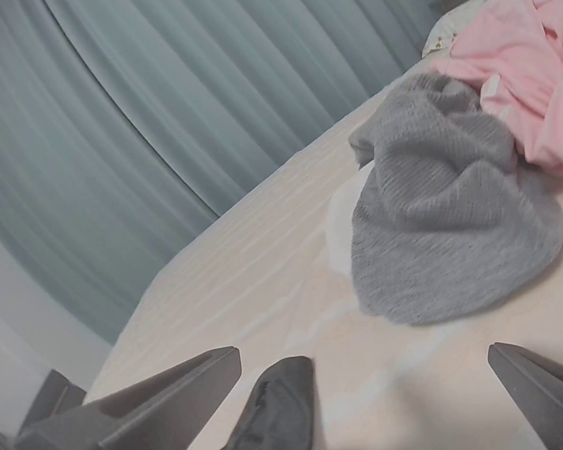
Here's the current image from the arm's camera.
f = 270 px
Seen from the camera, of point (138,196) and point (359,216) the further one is point (138,196).
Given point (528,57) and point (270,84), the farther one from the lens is point (270,84).
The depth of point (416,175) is 14.3 cm.
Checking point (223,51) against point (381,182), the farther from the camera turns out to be point (223,51).
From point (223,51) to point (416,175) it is 129.9 cm.
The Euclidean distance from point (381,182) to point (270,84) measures 121.0 cm.
